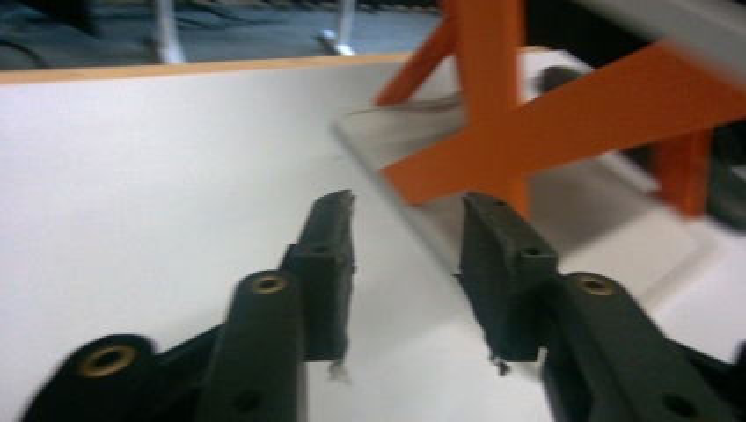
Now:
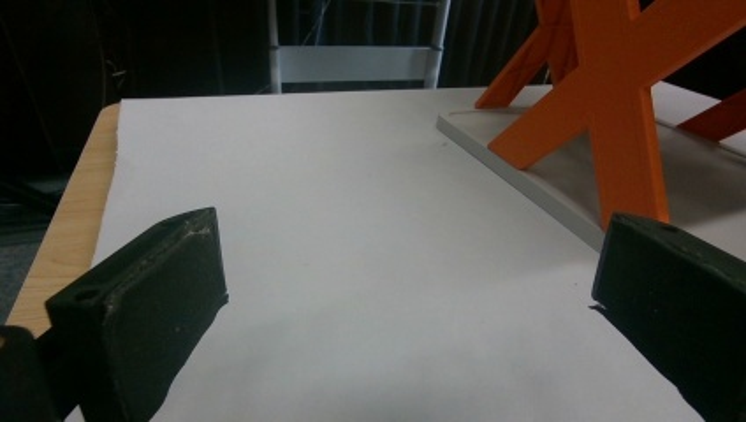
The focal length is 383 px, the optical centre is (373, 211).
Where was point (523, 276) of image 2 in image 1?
[400, 348]
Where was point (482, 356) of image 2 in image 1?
out of view
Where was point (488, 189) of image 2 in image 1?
[378, 224]
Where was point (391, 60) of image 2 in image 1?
out of view
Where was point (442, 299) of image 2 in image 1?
[318, 392]
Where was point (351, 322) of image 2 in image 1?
out of view
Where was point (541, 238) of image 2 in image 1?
[422, 291]
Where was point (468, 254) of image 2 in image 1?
[350, 322]
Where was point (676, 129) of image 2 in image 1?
hidden
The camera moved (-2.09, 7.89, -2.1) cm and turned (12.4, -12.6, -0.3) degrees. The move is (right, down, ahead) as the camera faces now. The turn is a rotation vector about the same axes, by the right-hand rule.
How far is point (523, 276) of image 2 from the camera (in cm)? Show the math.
Match in image 1: (400, 348)
Lens distortion: small
With the camera's turn undone = (400, 348) rotated by (-12.4, 12.6, 0.3) degrees = (495, 461)
Disparity in y = 461 − 276 = 185 px
Pixels from centre = 461 − 211 = 250 px
Depth = (focal length × move down − pixels from centre × move ahead) / disparity = (383 × 7.89 − 250 × (-2.1)) / 185 = (3021.87 − (-525)) / 185 = 3546.87 / 185 = 19.2 cm
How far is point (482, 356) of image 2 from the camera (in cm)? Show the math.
Match in image 1: out of view, so can't triangulate
Estimated depth ≈ 15.3 cm
